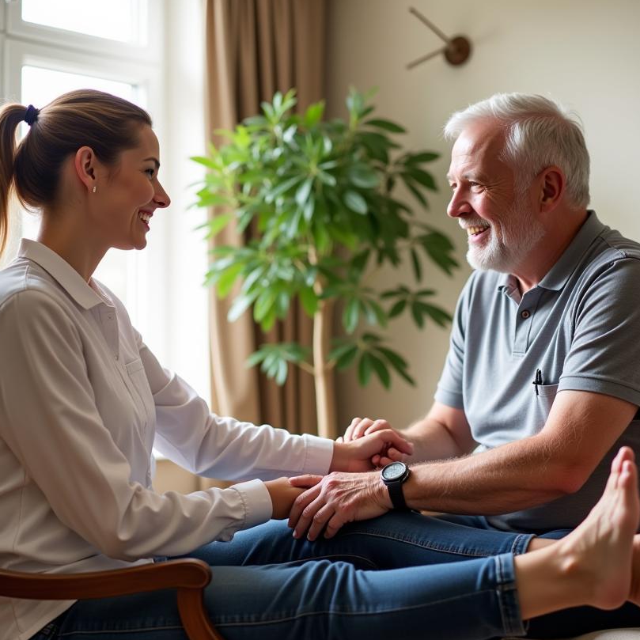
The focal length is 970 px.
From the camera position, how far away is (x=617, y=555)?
1338 millimetres

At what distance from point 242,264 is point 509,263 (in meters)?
1.31

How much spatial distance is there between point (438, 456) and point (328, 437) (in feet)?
3.69

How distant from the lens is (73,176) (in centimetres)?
169

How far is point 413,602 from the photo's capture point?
1380 millimetres

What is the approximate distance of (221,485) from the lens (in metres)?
3.42

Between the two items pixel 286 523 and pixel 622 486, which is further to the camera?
pixel 286 523

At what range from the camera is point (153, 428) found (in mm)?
1783

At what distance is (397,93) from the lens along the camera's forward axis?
3724mm

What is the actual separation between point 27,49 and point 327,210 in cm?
115

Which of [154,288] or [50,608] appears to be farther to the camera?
[154,288]

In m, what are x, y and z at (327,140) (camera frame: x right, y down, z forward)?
(0.02, -0.56, 3.06)

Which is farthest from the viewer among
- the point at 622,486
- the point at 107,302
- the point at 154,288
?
the point at 154,288

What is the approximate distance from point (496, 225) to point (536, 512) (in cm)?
61

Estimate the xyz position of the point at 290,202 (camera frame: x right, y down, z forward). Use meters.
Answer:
(-0.09, -0.38, 3.13)

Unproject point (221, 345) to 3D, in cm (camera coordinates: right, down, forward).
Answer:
(-35, 9, 348)

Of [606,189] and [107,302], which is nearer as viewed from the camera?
[107,302]

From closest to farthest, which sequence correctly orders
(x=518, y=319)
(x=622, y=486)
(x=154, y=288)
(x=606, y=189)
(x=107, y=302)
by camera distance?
(x=622, y=486)
(x=107, y=302)
(x=518, y=319)
(x=606, y=189)
(x=154, y=288)

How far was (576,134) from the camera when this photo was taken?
2105 mm

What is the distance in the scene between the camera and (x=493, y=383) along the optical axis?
2124mm

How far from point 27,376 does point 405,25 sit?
8.74 feet

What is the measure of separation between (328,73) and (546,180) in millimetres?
2096

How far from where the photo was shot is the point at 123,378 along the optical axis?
1665mm
